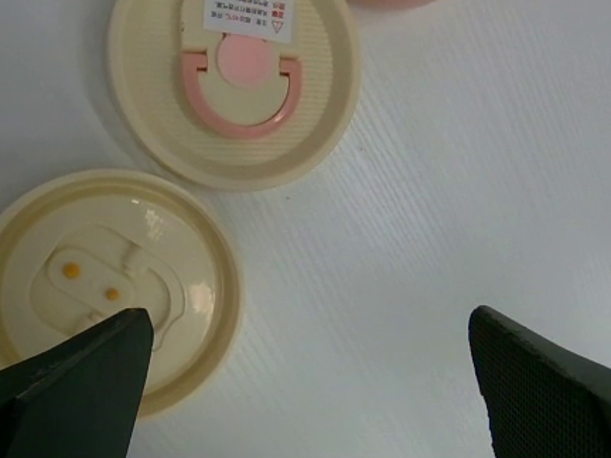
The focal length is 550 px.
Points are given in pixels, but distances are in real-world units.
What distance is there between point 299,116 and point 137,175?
7.9 cm

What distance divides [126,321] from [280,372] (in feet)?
0.550

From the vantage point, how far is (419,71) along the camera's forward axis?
0.298 meters

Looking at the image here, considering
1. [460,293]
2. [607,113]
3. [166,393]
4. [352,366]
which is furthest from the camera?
[607,113]

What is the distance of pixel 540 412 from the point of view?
0.335 feet

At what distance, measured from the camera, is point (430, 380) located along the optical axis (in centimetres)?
32.3

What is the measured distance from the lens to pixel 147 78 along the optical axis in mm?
238

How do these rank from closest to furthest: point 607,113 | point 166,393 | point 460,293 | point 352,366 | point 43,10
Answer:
point 43,10 → point 166,393 → point 352,366 → point 460,293 → point 607,113

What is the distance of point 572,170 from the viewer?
0.343 metres

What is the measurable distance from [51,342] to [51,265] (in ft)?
0.115

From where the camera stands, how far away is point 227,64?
9.66 inches

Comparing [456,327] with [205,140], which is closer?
[205,140]

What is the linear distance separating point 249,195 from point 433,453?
0.637 feet

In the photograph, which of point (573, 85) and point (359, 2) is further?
point (573, 85)

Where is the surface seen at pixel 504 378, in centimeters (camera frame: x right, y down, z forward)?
(4.4, 3.3, 12.2)

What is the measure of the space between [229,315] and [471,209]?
0.153 meters

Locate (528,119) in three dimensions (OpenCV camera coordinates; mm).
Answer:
(131, -64, 327)

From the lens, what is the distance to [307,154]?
0.869 feet

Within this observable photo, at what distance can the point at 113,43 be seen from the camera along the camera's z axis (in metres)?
0.229

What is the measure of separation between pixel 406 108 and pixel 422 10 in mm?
51

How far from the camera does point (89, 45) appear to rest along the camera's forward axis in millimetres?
240

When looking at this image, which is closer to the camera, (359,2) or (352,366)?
(359,2)

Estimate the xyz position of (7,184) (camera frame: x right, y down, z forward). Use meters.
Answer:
(-0.127, -0.019, 0.234)
